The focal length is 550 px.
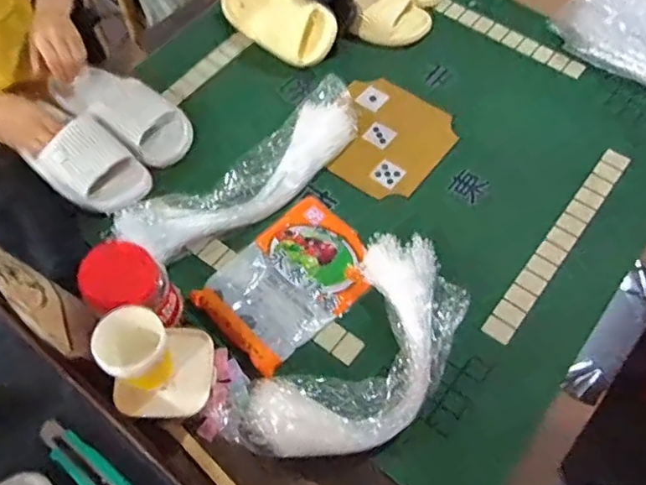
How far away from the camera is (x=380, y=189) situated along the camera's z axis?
2.830ft

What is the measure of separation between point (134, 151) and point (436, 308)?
1.728ft

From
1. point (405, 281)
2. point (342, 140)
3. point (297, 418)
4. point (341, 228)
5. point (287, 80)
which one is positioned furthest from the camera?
point (287, 80)

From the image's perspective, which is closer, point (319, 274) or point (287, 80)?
point (319, 274)

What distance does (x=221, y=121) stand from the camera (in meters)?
0.95

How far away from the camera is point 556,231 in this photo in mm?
808

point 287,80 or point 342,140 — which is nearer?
point 342,140

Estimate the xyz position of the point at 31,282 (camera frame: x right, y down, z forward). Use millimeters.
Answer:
(-317, 45, 602)

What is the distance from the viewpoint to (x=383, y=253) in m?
0.74

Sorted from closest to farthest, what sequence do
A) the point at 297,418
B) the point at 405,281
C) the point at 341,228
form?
the point at 297,418 < the point at 405,281 < the point at 341,228

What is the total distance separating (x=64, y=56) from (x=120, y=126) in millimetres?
141

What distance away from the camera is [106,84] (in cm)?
92.0

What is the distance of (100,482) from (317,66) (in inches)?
29.93

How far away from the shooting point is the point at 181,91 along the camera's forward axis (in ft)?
3.22

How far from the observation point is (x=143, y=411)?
2.055 feet

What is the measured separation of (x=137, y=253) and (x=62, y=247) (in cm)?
18.7

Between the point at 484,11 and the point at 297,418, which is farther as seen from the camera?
the point at 484,11

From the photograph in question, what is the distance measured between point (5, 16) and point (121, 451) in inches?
32.12

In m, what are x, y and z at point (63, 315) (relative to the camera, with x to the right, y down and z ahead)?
(-0.291, 0.083, 0.615)

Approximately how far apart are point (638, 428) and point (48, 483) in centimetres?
124.5

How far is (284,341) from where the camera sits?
72.3cm

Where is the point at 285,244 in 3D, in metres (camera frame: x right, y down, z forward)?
(-0.055, 0.005, 0.803)

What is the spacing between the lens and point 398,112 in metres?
0.94
